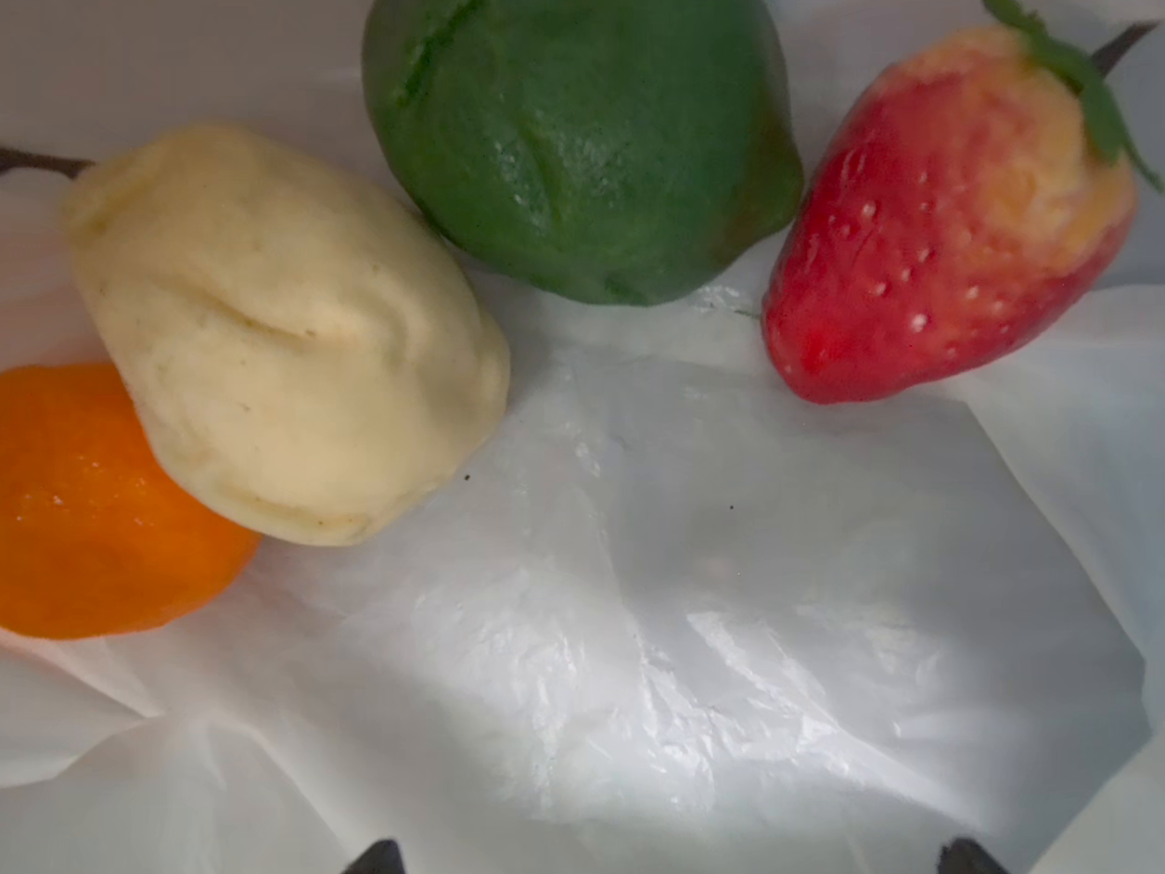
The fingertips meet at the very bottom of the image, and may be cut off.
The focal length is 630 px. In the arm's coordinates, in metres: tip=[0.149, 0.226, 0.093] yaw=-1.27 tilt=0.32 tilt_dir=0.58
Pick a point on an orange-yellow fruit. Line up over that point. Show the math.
Orange-yellow fruit: at (46, 523)
Where the gripper would land: (694, 662)
Error right in the picture ~ -0.136 m
Error up in the picture ~ 0.042 m
Picture right, in the arm's axes = (cos(yaw), sin(yaw)) = (cos(-1.27), sin(-1.27)) = (0.296, -0.955)
Picture up, in the arm's axes = (-sin(yaw), cos(yaw)) = (0.955, 0.296)
Move = error right * picture right + error up * picture up = -0.136 * (0.296, -0.955) + 0.042 * (0.955, 0.296) = (0.000, 0.142) m
Goal = tip + move = (0.149, 0.226) + (0.000, 0.142) = (0.149, 0.368) m
Length of the move = sqrt(0.000**2 + 0.142**2) = 0.142 m
Lined up before the move (within 0.02 m)? 0.142 >= 0.02, so no
